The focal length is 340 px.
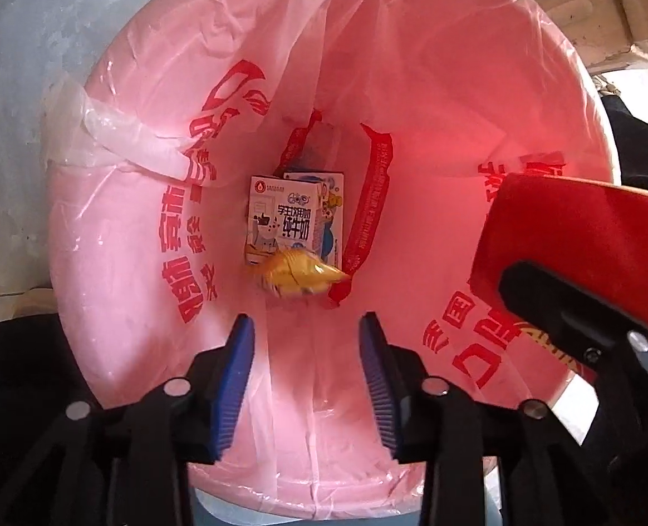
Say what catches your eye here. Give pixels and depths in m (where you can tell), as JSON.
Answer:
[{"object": "milk carton", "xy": [290, 222], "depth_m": 0.292}, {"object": "shiny yellow foil-like snack wrapper", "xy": [299, 273]}, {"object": "pink-lined bin", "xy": [365, 490], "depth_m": 0.144}, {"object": "thin pink plastic bag", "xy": [421, 67], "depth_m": 0.166}]

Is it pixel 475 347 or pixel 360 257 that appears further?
pixel 360 257

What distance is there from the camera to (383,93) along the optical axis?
21.4 centimetres

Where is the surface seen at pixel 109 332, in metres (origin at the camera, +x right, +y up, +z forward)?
(-0.075, -0.026, 0.101)

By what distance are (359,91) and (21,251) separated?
428mm

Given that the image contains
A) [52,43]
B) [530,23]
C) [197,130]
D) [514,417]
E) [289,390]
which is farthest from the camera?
[52,43]

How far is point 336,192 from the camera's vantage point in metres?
0.332

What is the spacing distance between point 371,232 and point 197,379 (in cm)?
28.8

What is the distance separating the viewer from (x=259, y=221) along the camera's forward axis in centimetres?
29.3

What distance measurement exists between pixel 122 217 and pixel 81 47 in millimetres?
347

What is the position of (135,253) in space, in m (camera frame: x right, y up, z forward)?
(-0.078, 0.003, 0.126)

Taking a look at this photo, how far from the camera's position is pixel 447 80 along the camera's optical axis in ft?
0.559

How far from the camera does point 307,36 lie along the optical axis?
0.437ft

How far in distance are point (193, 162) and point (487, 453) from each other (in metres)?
0.186

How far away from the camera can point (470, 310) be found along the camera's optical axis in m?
0.228

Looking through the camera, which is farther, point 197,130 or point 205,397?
point 197,130

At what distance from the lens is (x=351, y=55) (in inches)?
6.32

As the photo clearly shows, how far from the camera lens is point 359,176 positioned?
0.350m
